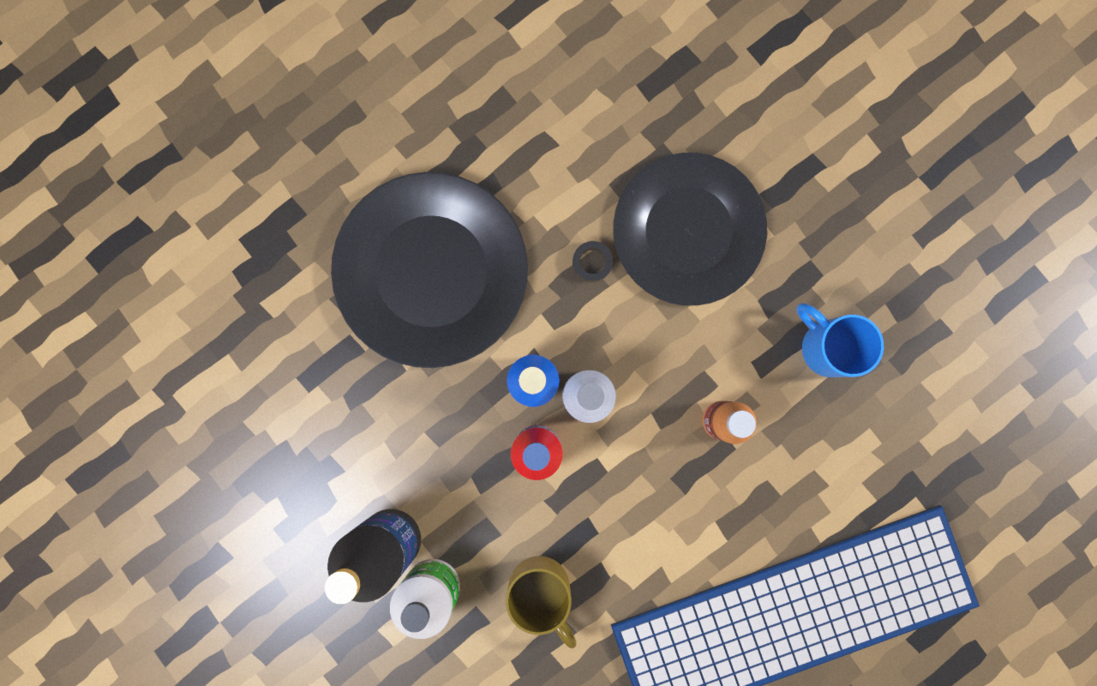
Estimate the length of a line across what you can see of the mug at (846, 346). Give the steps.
Actual size ≈ 9.2 cm
Edge pixels: (804, 337), (881, 354)
Size in the image = √((881 - 804)² + (354 - 337)²) = 79 px
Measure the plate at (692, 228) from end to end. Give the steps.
Actual size ≈ 19.0 cm
Edge pixels: (614, 228), (766, 228)
Size in the image = 766 - 614 = 152 px
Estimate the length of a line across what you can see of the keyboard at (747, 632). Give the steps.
Actual size ≈ 43.1 cm
Edge pixels: (629, 675), (960, 555)
Size in the image = √((960 - 629)² + (675 - 555)²) = 352 px
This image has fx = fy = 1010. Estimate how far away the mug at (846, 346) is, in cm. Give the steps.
Depth = focal length × actual size / size in the image = 1010 × 9.2 / 79 = 117.6 cm
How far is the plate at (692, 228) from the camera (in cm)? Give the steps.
Depth = focal length × actual size / size in the image = 1010 × 19.0 / 152 = 126.2 cm
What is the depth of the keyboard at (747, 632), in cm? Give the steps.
Depth = focal length × actual size / size in the image = 1010 × 43.1 / 352 = 123.7 cm
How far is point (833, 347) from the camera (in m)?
1.262
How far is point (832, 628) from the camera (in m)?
1.237
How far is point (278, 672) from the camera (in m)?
1.249
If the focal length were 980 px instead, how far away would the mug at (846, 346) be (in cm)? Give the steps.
Depth = focal length × actual size / size in the image = 980 × 9.2 / 79 = 114.1 cm
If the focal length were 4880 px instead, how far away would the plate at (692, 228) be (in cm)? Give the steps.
Depth = focal length × actual size / size in the image = 4880 × 19.0 / 152 = 610.0 cm
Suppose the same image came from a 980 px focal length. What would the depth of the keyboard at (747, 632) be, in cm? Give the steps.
Depth = focal length × actual size / size in the image = 980 × 43.1 / 352 = 120.0 cm
